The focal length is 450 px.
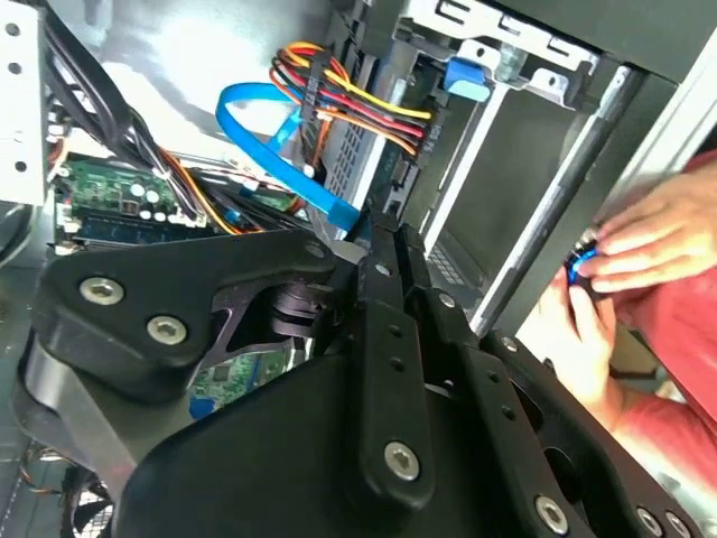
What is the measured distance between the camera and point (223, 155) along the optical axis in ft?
1.04

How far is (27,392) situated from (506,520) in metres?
0.08

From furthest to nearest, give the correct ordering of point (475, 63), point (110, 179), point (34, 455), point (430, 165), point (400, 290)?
1. point (34, 455)
2. point (110, 179)
3. point (430, 165)
4. point (475, 63)
5. point (400, 290)

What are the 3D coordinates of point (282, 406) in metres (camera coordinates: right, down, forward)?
(-0.012, 0.022, 0.071)

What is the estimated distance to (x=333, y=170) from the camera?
0.23 m

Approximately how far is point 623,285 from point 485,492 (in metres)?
0.41

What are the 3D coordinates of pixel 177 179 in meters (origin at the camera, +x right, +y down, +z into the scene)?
(-0.099, -0.048, 0.245)

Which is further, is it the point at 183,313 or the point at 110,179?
the point at 110,179

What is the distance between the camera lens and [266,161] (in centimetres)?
15.5

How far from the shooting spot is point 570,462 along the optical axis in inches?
3.71

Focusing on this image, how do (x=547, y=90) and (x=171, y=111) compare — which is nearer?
(x=547, y=90)

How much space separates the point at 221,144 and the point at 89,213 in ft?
0.33

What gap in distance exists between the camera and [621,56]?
161 mm

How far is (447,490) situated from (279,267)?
0.06 m

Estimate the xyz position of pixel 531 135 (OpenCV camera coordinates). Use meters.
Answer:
(0.091, -0.069, 0.230)

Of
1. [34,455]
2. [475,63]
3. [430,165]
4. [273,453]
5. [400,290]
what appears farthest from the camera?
[34,455]

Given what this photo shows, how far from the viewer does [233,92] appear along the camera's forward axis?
17.9 centimetres

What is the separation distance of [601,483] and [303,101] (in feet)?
0.49

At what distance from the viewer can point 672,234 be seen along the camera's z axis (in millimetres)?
394

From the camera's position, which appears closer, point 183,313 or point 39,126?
point 183,313

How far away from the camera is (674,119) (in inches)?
16.11

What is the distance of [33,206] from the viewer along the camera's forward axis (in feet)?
0.93

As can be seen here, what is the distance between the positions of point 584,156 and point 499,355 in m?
0.12
